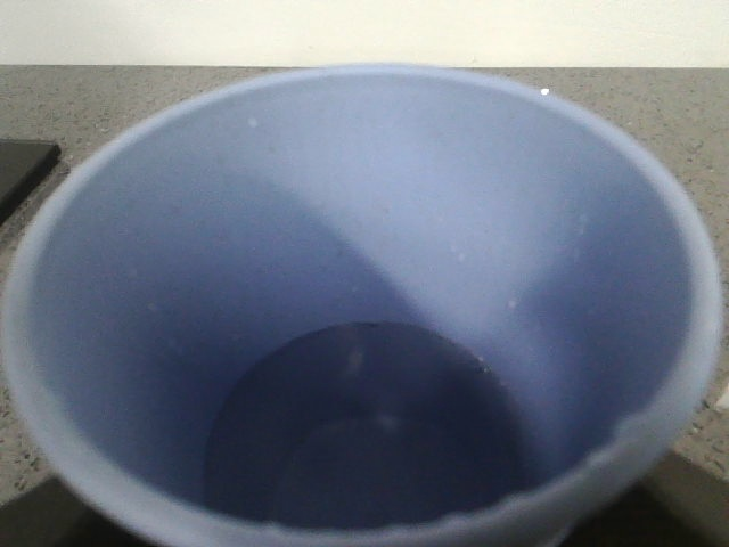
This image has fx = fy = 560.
Operator: What's the distance from my viewpoint to pixel x=64, y=514? Measure in millimeters.
Robot: 65
Operator: For this image, determine the depth of pixel x=434, y=255. Measure in millimeters.
Robot: 122
Operator: Need the farther of pixel x=685, y=463 and pixel x=349, y=452 from the camera.
Robot: pixel x=349, y=452
Operator: Give me the range from the camera to pixel x=260, y=288. Measure in millimeters.
Robot: 121
Operator: What's the camera depth reading for pixel x=460, y=435? Measure in millimeters.
Robot: 130
Operator: Depth to pixel x=472, y=246, please. Measure in millimeters.
Robot: 117
Operator: I'm wondering how far pixel x=260, y=288 is from pixel x=685, y=463. Measure in millimeters.
Robot: 83
